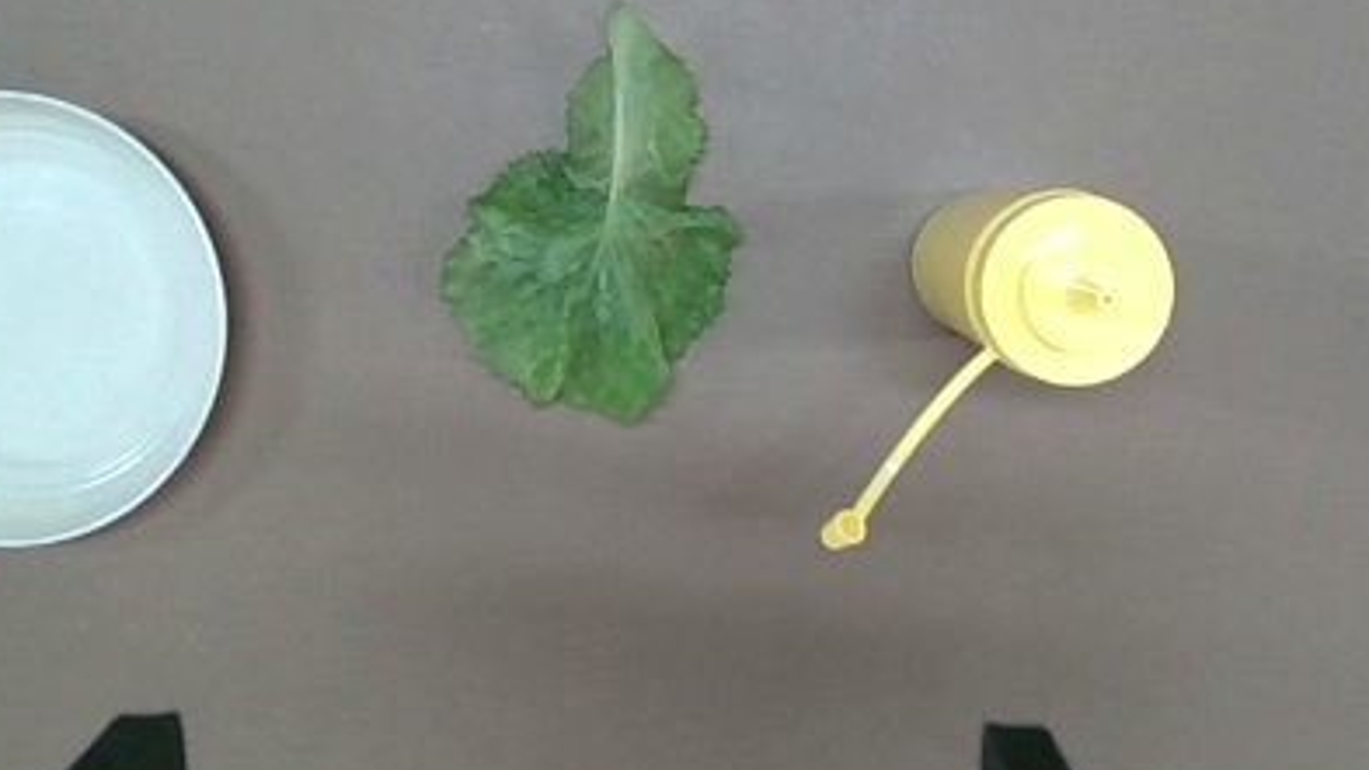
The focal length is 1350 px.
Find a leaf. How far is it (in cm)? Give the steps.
Pixel: (586, 276)
Endpoints: (507, 377), (700, 117)
Span in the image = √((700 − 507)² + (377 − 117)²) = 324 px
True span ≈ 14.1 cm
Distance from the camera = focal length × true span / span in the image = 1350 × 14.1 / 324 = 58.8 cm
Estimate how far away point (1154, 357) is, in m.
0.591
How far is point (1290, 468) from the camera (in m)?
0.592
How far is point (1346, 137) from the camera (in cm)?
58.4
